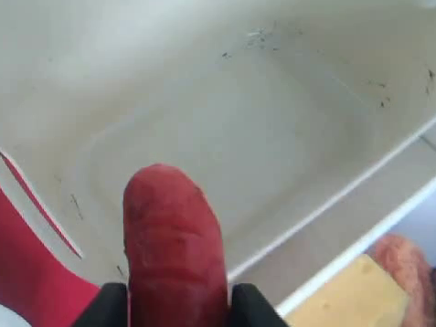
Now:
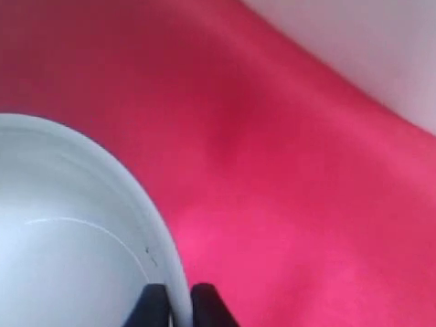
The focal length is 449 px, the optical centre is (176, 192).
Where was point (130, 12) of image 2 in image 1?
out of view
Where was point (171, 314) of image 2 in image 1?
on the gripper
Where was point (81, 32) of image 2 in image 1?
out of view
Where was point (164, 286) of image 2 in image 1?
on the gripper
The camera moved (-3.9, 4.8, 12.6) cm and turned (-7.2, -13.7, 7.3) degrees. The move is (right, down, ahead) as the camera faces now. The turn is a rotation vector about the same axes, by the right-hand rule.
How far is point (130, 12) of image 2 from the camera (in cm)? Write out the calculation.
In image 1: out of view, so can't triangulate
Depth by eye ≈ 21.8 cm
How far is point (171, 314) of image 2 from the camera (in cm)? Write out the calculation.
In image 1: it moves with the camera, so can't triangulate
Depth by eye ≈ 9.9 cm
